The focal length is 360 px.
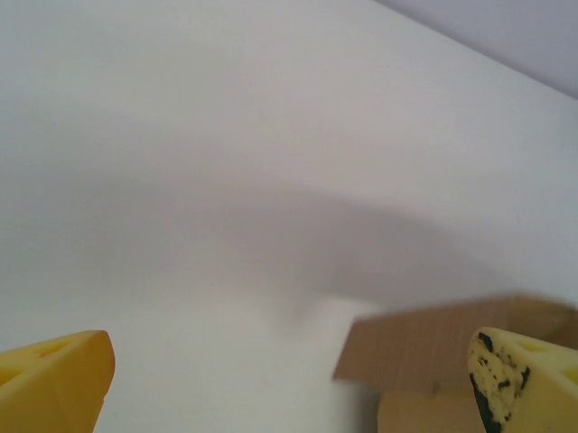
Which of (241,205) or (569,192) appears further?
(569,192)

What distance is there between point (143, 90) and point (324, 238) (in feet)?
0.532

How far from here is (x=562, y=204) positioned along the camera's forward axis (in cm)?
44.9

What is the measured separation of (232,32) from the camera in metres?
0.292

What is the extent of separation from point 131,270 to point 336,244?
0.141 meters

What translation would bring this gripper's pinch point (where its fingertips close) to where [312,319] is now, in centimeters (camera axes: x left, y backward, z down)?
(-1.5, -14.0, 3.4)

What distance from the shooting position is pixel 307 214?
10.32 inches

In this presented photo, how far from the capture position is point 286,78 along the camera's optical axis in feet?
0.990

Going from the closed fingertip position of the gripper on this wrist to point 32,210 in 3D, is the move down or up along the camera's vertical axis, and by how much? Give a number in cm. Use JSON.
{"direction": "up", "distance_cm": 3.8}

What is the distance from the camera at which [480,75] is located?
47.1 cm

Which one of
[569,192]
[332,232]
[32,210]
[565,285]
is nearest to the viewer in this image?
[32,210]

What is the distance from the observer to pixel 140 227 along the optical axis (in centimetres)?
20.5

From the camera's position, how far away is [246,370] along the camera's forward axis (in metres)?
0.204

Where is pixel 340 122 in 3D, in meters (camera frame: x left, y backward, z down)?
(-0.048, -0.313, -0.083)

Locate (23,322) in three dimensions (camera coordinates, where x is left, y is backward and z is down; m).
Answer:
(0.124, -0.166, 0.050)

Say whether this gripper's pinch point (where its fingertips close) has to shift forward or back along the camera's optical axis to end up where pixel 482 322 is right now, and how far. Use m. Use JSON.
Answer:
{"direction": "forward", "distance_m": 0.058}

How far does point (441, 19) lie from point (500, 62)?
0.138m

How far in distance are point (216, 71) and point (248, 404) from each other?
231mm

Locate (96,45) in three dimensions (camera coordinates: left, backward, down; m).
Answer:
(0.126, -0.232, -0.113)

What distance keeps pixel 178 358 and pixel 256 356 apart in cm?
4.6

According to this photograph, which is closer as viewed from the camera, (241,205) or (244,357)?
(244,357)

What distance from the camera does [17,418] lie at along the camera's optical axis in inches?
2.53

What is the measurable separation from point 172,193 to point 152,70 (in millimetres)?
93

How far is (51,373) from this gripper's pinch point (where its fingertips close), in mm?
55

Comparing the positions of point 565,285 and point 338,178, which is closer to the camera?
point 338,178

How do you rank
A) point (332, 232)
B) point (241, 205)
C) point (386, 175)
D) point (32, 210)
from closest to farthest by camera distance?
point (32, 210), point (241, 205), point (332, 232), point (386, 175)

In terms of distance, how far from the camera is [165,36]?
0.854 feet
